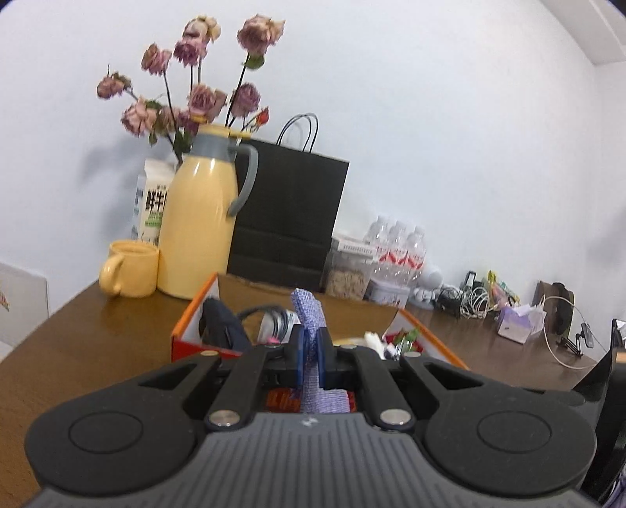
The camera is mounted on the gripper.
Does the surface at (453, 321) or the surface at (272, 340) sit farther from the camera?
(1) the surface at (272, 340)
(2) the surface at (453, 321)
2
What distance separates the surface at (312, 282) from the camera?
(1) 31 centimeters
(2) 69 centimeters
2
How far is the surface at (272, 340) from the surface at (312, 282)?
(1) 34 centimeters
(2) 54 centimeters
1
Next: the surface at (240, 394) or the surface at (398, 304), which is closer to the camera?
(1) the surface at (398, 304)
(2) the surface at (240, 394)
2
